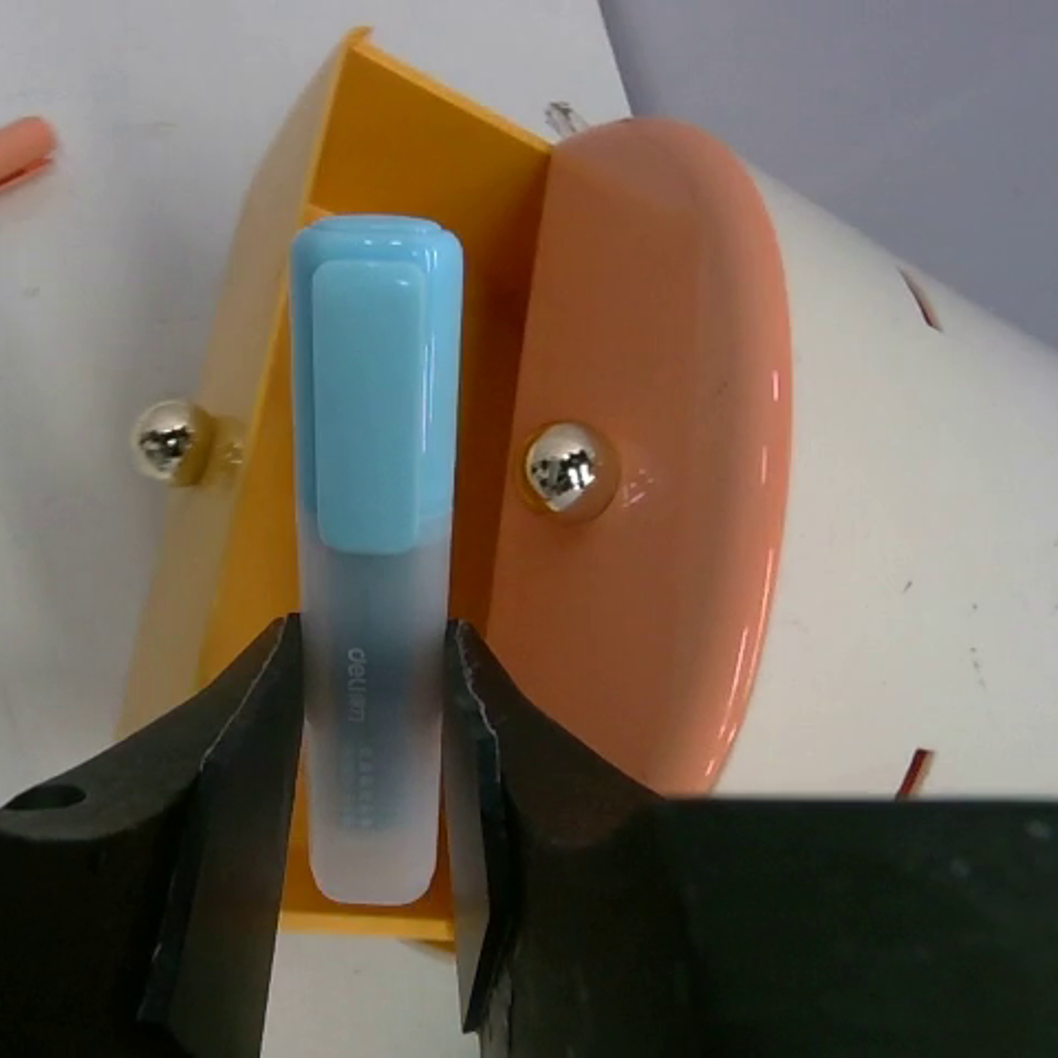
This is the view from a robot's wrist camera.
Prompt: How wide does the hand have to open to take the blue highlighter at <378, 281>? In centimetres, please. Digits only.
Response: 2.2

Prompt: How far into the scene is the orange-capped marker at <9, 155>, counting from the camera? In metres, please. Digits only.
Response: 0.323

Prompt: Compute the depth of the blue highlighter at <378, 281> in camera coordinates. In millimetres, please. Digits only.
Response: 111

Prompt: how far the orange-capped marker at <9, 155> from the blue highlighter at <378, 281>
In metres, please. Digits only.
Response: 0.282

